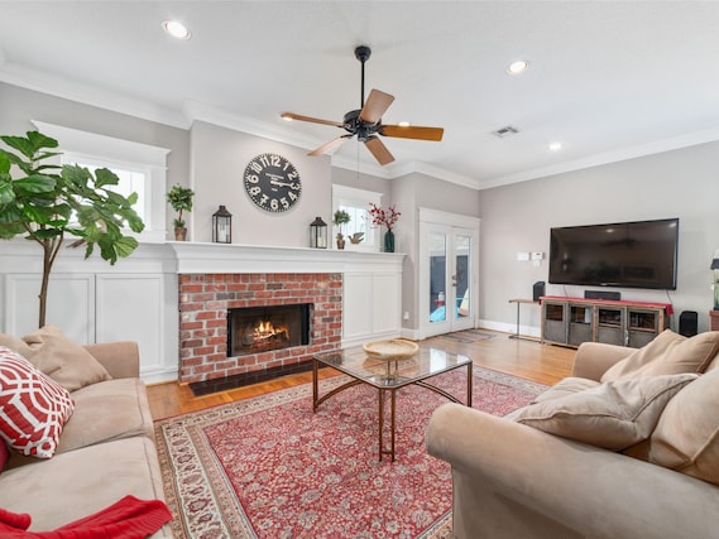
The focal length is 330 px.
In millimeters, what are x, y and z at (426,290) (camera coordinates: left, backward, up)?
(-1024, -4943, -328)

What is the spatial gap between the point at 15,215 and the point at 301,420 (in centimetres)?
212

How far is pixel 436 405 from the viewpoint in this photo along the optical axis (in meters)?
2.52

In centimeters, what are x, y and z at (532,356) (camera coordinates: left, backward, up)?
(-210, -392, -106)

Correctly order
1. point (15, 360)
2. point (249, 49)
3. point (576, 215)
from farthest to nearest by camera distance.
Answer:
1. point (576, 215)
2. point (249, 49)
3. point (15, 360)

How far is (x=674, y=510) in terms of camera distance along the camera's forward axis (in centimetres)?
69

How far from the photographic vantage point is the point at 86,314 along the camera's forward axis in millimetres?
2735

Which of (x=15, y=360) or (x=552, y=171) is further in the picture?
(x=552, y=171)

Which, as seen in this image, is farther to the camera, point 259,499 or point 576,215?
point 576,215

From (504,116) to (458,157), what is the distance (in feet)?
3.97

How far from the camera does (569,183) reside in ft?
15.6

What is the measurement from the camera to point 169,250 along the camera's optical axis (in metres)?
3.08

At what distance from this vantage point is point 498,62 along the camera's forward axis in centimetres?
248

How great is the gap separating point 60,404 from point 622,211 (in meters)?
5.73

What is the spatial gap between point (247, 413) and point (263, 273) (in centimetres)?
150

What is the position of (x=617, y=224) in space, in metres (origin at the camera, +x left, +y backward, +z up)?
(-3.34, -4.18, 0.59)

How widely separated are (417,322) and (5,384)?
4231mm

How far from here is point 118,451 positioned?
3.97 ft

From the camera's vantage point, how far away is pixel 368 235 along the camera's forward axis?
4886mm

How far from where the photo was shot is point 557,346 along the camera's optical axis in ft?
14.5

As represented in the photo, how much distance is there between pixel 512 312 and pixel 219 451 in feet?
15.7

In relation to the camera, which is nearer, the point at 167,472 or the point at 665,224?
the point at 167,472

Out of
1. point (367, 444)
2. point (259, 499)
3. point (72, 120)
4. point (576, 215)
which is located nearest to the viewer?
point (259, 499)
